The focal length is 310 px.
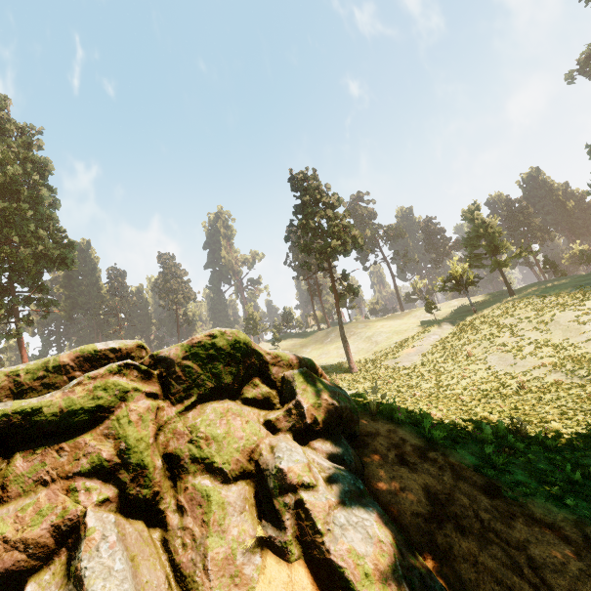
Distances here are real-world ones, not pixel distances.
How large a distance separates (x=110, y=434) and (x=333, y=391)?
3.96m

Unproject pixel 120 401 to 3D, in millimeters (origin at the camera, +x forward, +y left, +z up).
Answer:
(4638, 2621, -1603)

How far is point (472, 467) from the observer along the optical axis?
6.83 metres

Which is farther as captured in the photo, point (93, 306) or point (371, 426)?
point (93, 306)

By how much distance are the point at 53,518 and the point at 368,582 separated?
12.7 ft

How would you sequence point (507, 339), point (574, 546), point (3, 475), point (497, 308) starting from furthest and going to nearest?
point (497, 308) → point (507, 339) → point (574, 546) → point (3, 475)

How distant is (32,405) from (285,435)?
3856 millimetres

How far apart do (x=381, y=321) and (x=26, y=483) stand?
171 ft

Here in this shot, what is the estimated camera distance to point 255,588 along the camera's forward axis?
12.4 feet

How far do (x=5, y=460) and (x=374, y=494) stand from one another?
5411 mm

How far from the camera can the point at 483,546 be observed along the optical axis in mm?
4717

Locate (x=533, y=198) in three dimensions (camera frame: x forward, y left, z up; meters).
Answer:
(72.04, -54.31, 21.91)

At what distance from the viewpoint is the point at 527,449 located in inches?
334

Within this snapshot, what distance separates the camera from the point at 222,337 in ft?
18.4

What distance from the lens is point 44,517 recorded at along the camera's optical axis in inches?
149

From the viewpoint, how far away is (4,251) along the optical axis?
102 feet

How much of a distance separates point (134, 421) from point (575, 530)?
7.64 meters

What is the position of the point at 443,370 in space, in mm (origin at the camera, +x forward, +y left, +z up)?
(25112, -11922, -6086)

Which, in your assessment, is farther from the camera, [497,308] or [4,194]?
[4,194]

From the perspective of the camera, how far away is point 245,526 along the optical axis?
4.26 meters

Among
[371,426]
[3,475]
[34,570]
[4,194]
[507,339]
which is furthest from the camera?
[4,194]

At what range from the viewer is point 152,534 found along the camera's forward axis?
13.9 feet
